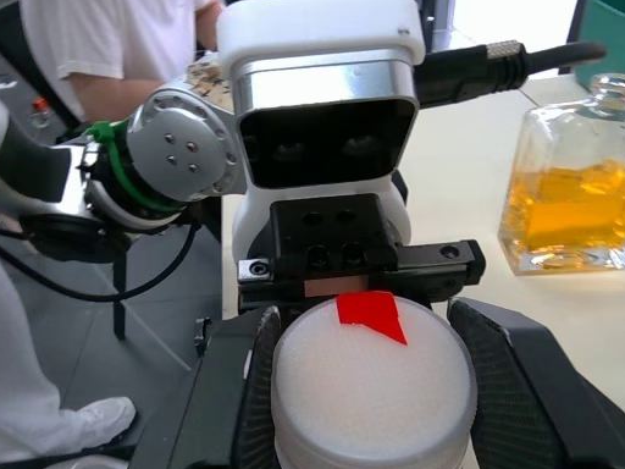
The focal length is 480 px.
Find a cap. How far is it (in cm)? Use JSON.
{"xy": [371, 386], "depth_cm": 8.4}
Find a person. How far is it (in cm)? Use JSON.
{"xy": [112, 44], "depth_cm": 83.2}
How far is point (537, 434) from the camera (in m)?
0.063
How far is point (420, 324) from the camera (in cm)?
9.4
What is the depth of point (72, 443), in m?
0.974
